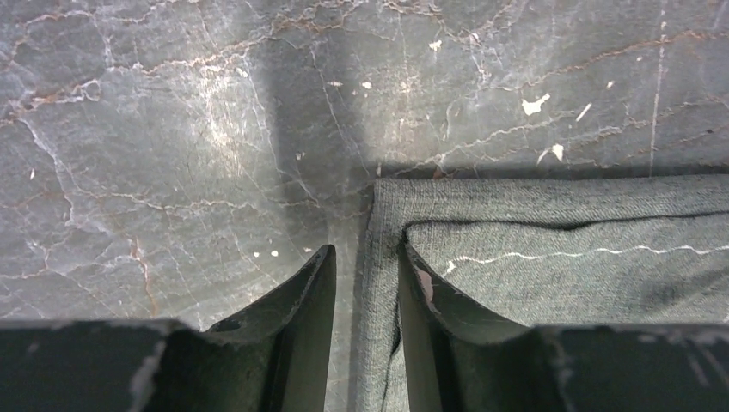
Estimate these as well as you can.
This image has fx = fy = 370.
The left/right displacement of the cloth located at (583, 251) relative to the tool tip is 0.099 m right.
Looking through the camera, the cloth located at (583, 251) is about 0.169 m away.
